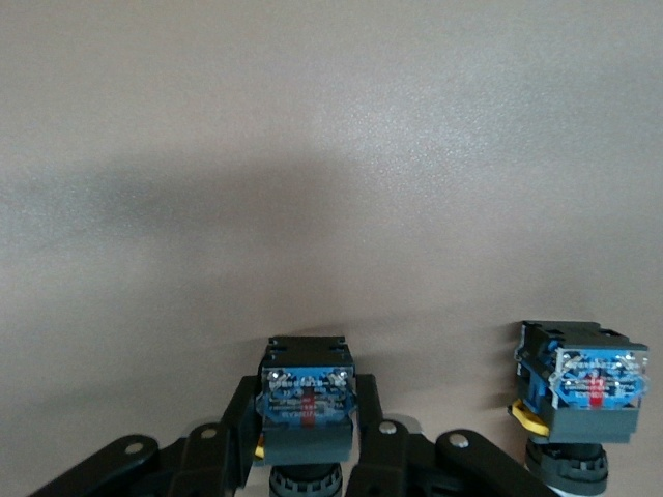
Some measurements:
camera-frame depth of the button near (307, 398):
14 cm
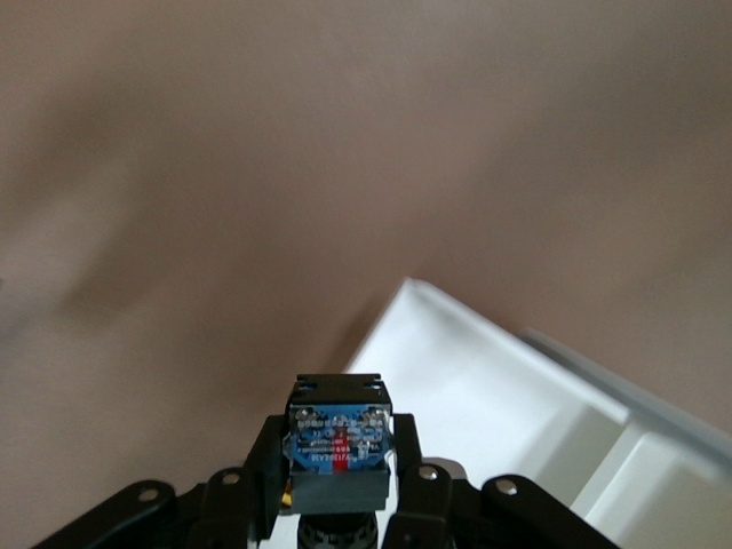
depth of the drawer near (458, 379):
30 cm
